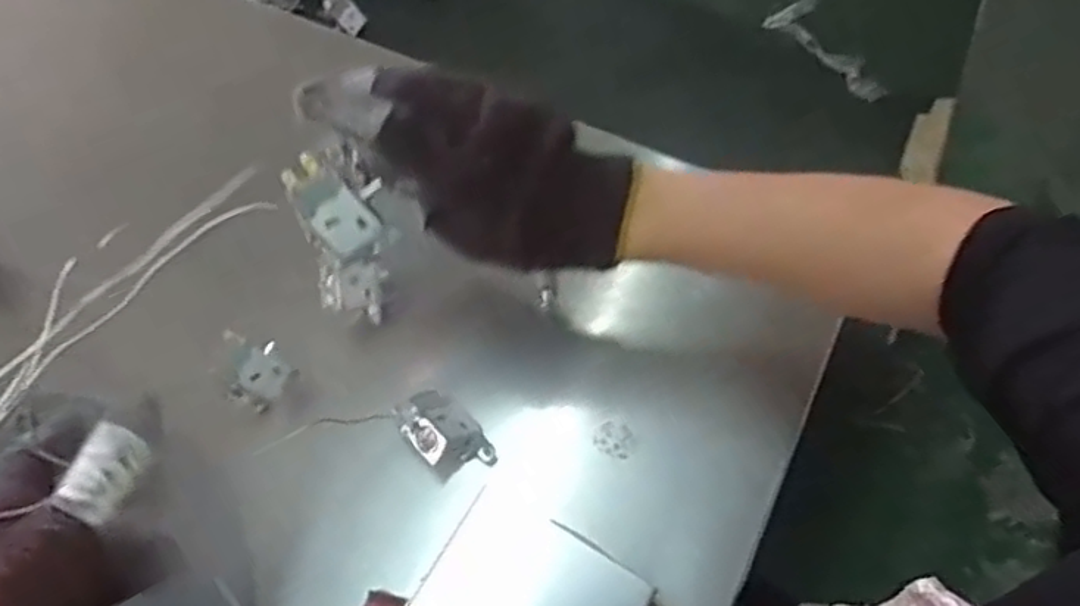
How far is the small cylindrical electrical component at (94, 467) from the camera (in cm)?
37.3
